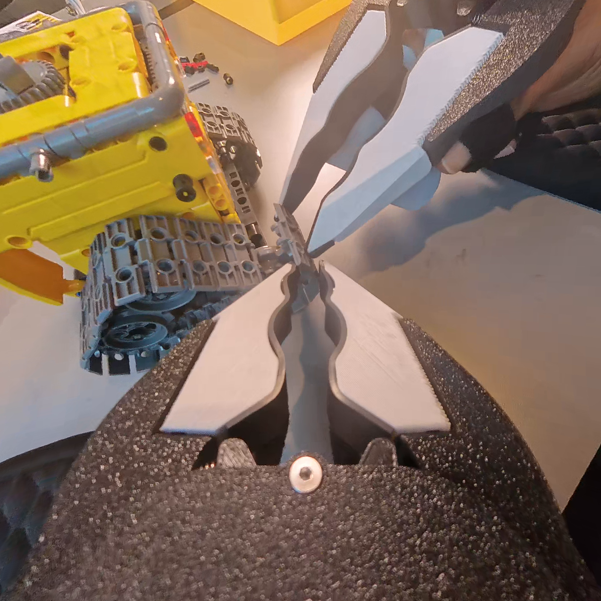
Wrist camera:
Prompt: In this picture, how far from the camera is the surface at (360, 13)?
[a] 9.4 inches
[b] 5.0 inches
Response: [b]

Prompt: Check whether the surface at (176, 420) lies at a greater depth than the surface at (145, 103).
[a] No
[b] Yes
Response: [a]

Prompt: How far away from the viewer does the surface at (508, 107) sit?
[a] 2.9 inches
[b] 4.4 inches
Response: [b]

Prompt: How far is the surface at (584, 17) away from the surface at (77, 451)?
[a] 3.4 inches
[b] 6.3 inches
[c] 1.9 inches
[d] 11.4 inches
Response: [d]

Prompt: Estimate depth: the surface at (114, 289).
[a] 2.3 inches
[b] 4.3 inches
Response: [b]

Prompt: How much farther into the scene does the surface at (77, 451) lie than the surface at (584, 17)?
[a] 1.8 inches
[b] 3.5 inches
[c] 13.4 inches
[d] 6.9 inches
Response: [a]

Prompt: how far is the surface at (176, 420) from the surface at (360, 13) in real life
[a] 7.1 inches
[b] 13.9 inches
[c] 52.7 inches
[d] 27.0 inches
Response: [a]

